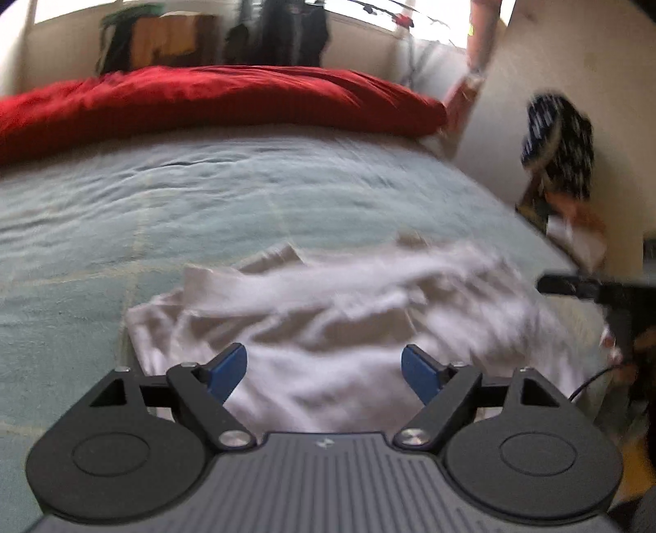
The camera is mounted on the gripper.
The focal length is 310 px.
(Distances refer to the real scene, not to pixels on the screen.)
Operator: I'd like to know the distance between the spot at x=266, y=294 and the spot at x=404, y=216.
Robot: That's roughly 0.271 m.
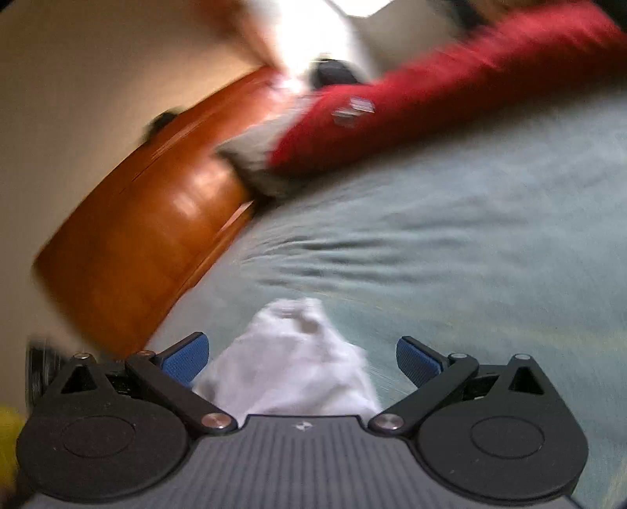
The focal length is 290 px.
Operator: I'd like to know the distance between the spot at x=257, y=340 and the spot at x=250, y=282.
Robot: That's roughly 0.263 m.
